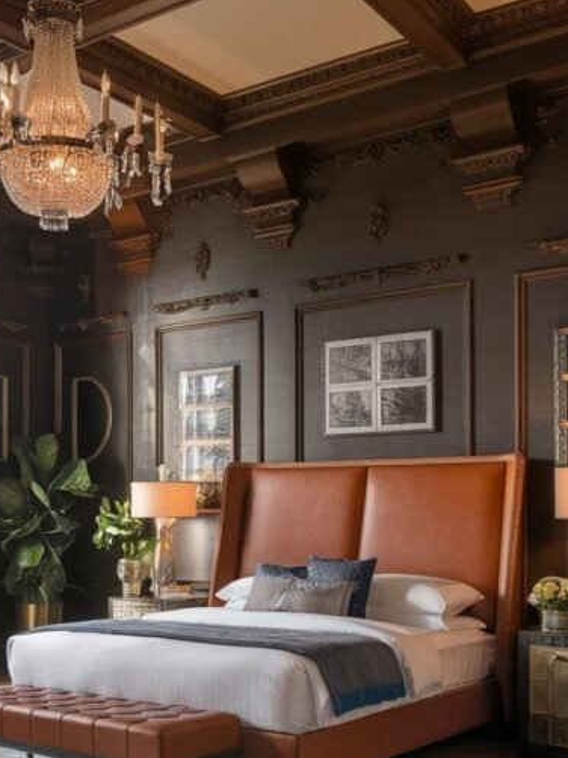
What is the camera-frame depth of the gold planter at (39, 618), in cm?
828.9
